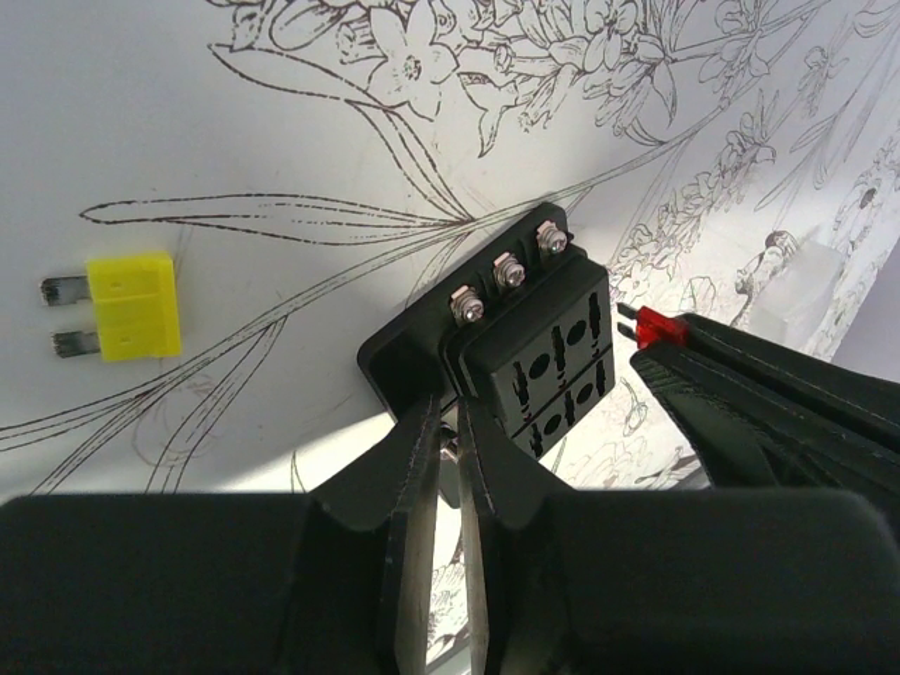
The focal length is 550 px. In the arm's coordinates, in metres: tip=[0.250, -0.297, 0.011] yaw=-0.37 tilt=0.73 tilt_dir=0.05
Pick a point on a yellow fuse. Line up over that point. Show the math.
Yellow fuse: at (132, 288)
Going straight down, the gripper lands at: (427, 405)
Offset right in the image ~ -0.057 m
Offset up in the image ~ 0.055 m
Image right, in the arm's axes = (cos(yaw), sin(yaw)) = (cos(-0.37), sin(-0.37)) = (0.932, -0.362)
Image up, in the arm's axes = (-sin(yaw), cos(yaw)) = (0.362, 0.932)
Move = offset right * image right + offset up * image up = -0.057 * (0.932, -0.362) + 0.055 * (0.362, 0.932) = (-0.033, 0.072) m
Goal = tip + move = (0.250, -0.297) + (-0.033, 0.072) = (0.217, -0.225) m
Distance to move = sqrt((-0.033)**2 + 0.072**2) = 0.079 m
Lined up to begin with (within 0.02 m)? 0.079 >= 0.02, so no
